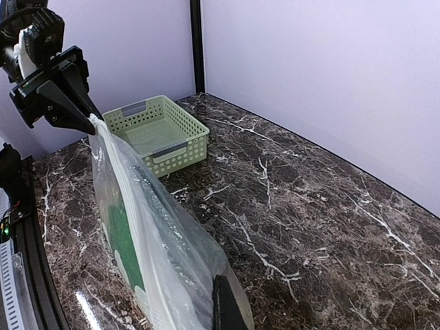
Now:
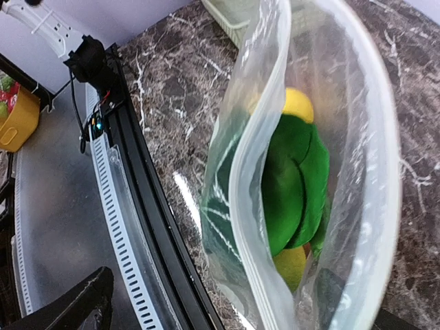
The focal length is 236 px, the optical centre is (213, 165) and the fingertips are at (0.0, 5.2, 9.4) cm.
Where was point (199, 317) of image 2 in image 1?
out of view
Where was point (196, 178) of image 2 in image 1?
[87, 289]
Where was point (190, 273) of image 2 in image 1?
out of view
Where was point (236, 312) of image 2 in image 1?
out of view
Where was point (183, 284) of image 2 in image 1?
out of view
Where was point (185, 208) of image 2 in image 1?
[77, 314]
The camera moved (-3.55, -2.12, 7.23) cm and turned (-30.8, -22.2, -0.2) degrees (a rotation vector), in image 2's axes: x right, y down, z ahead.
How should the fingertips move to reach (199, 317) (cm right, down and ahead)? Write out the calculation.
Same point in image 1: out of view, so can't triangulate
Estimated depth ≈ 27.6 cm
Right of the camera ≈ -1.9 cm
Down from the camera ≈ 20.9 cm
From the fingertips = (right, down, depth) − fingertips = (-1.9, 20.9, 27.6) − (0.0, 5.2, 9.4) = (-1.9, 15.7, 18.2) cm
Would closing now pinch that exact spot? no
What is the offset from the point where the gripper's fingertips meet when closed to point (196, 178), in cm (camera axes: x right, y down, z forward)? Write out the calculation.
Same point in image 1: (87, 289)
Lens distortion: too large to triangulate
Estimated depth ≈ 35.9 cm
Right of the camera = (x − centre x) × depth ÷ focal length = (196 − 213) × 35.9 ÷ 236 = -2.6 cm
Down from the camera = (y − centre y) × depth ÷ focal length = (178 − 165) × 35.9 ÷ 236 = 2.0 cm
From the fingertips = (right, down, depth) − fingertips = (-2.6, 2.0, 35.9) − (0.0, 5.2, 9.4) = (-2.6, -3.2, 26.5) cm
Would closing now pinch that exact spot? no
